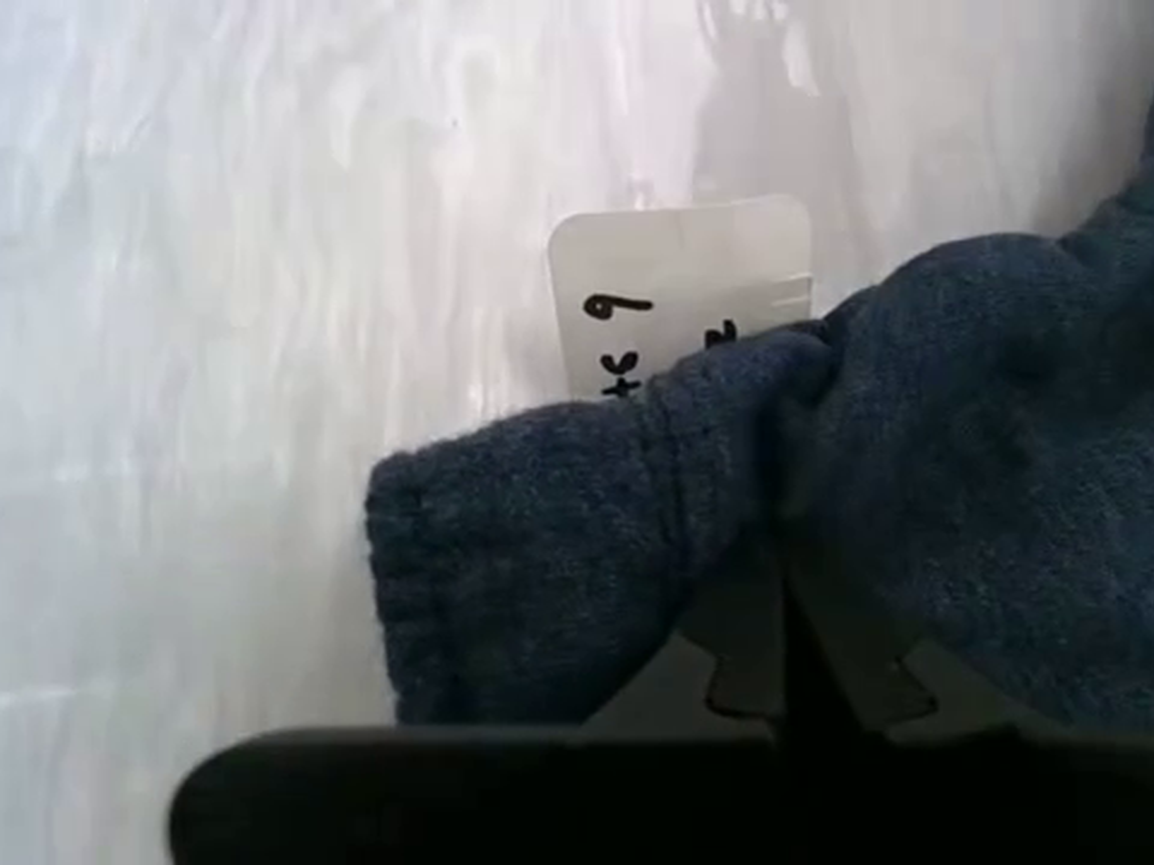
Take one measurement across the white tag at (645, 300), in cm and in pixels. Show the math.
Physical size ≈ 3.9 cm
Edges: (556, 309), (807, 286)
Apparent size = √((807 − 556)² + (309 − 286)²) = 252 px
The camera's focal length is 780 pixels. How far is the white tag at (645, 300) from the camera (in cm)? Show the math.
Depth = focal length × physical size ÷ apparent size = 780 × 3.9 ÷ 252 = 12.1 cm
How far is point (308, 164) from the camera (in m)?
0.116
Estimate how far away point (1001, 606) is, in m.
0.110
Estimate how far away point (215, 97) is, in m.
0.116
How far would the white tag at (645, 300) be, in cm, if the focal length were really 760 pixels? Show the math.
Depth = focal length × physical size ÷ apparent size = 760 × 3.9 ÷ 252 = 11.8 cm
